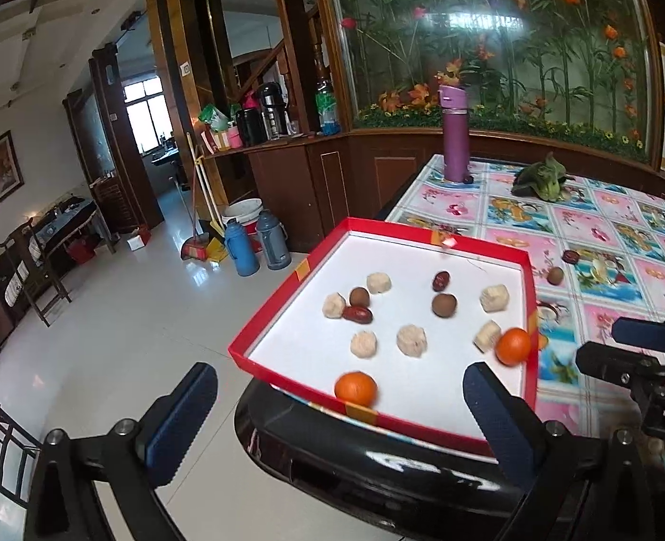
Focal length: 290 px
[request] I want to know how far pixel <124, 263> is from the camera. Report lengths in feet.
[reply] 8.1
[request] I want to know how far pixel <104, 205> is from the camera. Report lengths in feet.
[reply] 10.3
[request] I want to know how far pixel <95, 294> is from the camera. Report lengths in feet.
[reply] 6.7
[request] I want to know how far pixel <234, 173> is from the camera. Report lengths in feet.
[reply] 6.7
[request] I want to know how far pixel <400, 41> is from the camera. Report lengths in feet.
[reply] 3.7
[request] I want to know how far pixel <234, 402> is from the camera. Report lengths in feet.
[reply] 3.5
